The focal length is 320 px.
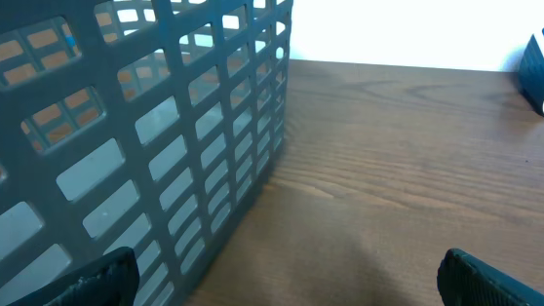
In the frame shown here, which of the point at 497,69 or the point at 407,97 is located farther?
the point at 497,69

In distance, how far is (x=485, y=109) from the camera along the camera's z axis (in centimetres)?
42.9

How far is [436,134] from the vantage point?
393mm

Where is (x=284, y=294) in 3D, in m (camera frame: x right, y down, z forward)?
(0.010, 0.111, 0.246)

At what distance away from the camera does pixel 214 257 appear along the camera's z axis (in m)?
0.278

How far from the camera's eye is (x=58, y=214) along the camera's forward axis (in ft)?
0.369

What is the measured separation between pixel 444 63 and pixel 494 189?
306mm

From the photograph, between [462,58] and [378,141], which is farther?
[462,58]

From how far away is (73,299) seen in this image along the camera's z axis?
7.3 cm

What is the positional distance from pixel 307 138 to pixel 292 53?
26.7 centimetres

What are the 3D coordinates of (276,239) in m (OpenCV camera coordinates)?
(0.004, 0.078, 0.287)

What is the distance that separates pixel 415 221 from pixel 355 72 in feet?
1.080

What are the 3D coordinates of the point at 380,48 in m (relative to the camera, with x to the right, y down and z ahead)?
(0.193, -0.186, 0.553)

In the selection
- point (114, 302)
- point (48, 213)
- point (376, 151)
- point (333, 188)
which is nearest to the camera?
point (114, 302)

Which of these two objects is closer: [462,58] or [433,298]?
[433,298]

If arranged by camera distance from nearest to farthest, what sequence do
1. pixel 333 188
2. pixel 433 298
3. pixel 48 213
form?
pixel 48 213 < pixel 433 298 < pixel 333 188

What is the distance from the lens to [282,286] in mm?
251

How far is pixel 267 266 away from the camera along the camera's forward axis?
26.7cm

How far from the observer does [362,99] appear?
1.552 feet

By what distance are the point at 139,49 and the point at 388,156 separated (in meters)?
0.311

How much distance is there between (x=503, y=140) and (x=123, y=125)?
42.3cm

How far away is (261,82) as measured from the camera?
24.0 cm

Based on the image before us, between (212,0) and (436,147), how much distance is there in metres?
0.322
